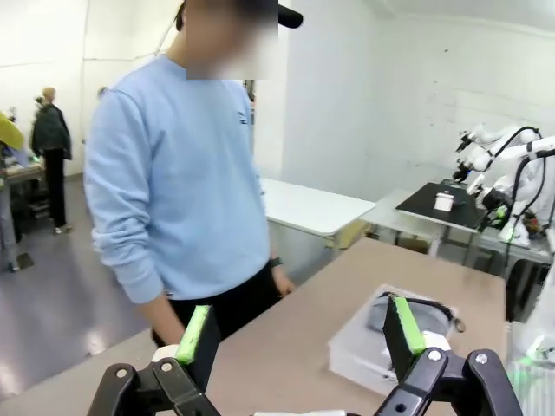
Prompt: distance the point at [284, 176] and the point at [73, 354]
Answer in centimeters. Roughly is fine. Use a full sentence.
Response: The real-world distance between the point at [284, 176] and the point at [73, 354] is approximately 183cm.

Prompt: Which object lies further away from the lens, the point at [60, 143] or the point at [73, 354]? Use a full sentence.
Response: Between the point at [60, 143] and the point at [73, 354], the one lying at greater depth is the point at [60, 143].

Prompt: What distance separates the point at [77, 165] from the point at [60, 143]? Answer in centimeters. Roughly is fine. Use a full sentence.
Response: The direct distance between the point at [77, 165] and the point at [60, 143] works out to 187cm.

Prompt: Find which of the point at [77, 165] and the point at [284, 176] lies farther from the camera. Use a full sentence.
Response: Comparing how far the point at [77, 165] and the point at [284, 176] are from the camera, the farther is the point at [77, 165].

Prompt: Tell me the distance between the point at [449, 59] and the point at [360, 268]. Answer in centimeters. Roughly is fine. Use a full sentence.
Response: The distance separating the point at [449, 59] and the point at [360, 268] is roughly 261cm.

